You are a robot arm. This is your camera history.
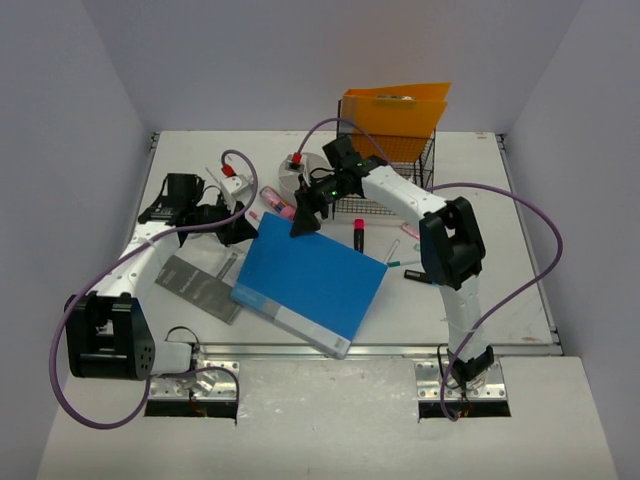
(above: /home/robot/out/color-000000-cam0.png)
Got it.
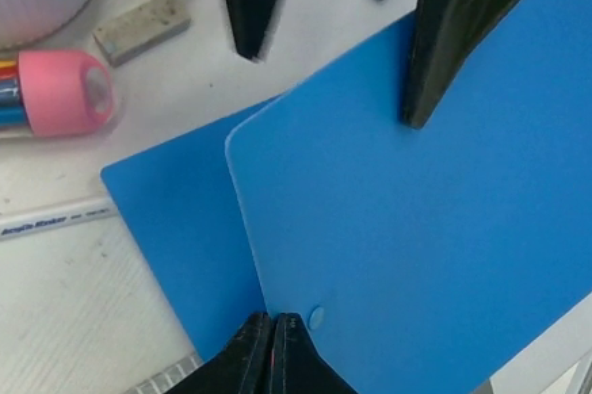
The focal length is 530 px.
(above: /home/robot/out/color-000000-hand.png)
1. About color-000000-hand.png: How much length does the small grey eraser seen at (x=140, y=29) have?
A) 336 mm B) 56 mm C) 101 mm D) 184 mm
B
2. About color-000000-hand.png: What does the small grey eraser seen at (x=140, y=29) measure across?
23 mm
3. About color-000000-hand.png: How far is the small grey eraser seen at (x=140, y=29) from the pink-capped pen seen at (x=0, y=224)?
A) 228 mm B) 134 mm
B
